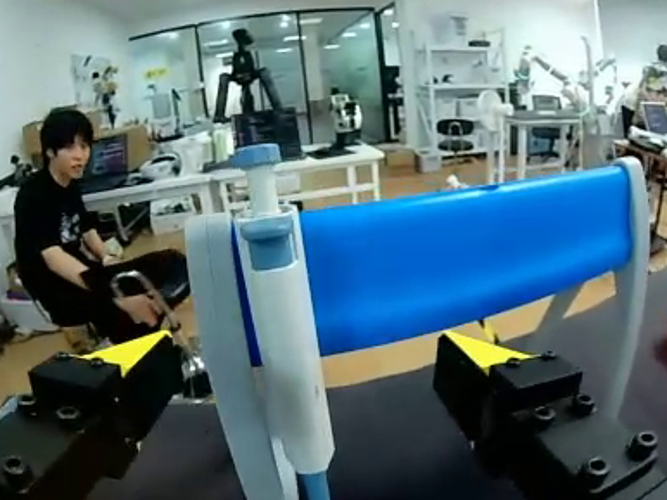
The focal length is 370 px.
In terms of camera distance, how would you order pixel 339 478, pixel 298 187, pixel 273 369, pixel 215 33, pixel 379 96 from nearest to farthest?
pixel 273 369 < pixel 339 478 < pixel 298 187 < pixel 215 33 < pixel 379 96

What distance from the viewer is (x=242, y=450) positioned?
6.62 inches

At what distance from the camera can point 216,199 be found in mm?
1641

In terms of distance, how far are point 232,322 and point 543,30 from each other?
19.505ft

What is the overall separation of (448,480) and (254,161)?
0.322 m

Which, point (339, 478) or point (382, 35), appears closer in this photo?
point (339, 478)

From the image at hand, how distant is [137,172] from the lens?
1.686m

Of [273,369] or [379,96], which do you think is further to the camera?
[379,96]

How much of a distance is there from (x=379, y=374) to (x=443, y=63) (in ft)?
13.517

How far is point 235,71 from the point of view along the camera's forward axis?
261.1 centimetres

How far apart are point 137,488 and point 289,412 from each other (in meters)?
0.274

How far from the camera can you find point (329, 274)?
6.55 inches

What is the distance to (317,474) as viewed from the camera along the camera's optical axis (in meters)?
0.152

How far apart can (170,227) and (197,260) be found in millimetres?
3165

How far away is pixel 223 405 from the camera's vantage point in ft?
0.532

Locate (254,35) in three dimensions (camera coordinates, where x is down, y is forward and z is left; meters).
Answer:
(-3.289, 4.871, 1.179)

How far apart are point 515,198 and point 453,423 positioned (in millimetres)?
268

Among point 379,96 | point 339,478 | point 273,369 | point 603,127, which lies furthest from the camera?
point 379,96

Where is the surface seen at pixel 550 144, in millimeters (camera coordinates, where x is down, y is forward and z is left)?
(-1254, 4014, -2840)

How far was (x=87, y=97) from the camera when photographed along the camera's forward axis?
10.658 ft

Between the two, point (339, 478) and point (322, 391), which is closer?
point (322, 391)

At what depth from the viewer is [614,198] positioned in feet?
0.631

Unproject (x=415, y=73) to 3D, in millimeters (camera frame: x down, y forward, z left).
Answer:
(-2233, 4263, -1102)
